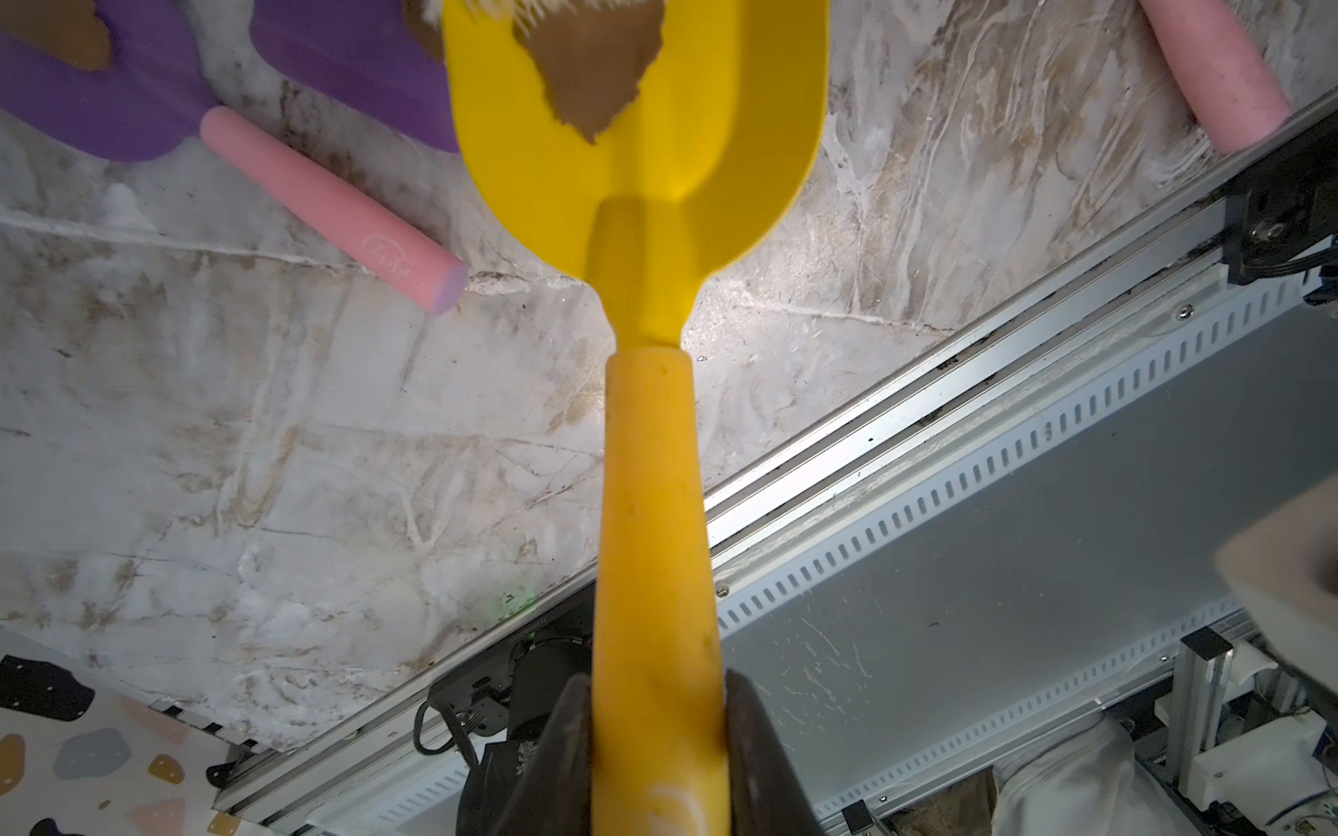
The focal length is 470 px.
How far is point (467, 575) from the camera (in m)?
0.315
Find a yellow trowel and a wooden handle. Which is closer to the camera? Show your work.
Yellow trowel: at (657, 172), depth ≈ 10.7 cm
Wooden handle: at (662, 759), depth ≈ 7.3 cm
Comparison: 7.3 < 10.7
Answer: wooden handle
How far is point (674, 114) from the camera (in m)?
0.104
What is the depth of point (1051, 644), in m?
0.477
